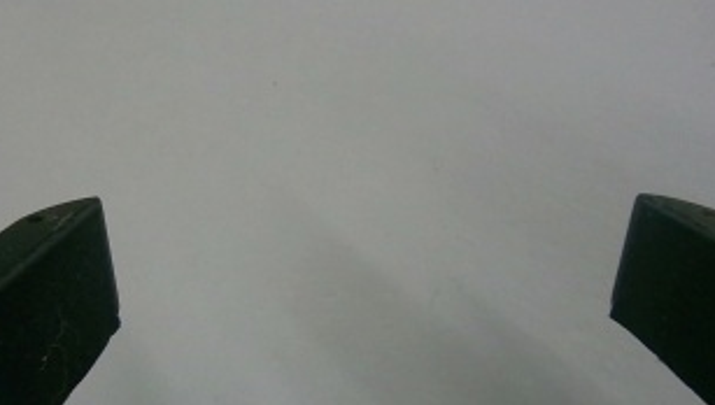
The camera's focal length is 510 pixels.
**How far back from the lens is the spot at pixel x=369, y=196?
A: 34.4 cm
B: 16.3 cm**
B

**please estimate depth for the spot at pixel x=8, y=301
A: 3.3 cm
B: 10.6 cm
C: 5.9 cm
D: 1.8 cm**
C

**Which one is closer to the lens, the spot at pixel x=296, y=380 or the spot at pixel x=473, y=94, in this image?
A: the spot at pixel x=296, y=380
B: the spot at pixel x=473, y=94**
A

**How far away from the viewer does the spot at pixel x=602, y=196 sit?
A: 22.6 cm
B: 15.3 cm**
B

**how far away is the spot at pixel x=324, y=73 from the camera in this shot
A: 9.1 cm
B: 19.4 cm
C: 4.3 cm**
B

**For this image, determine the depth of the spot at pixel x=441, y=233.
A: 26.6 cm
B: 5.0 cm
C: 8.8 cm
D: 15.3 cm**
D

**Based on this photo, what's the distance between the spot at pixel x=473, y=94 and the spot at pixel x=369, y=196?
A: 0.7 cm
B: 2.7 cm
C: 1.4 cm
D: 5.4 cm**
D

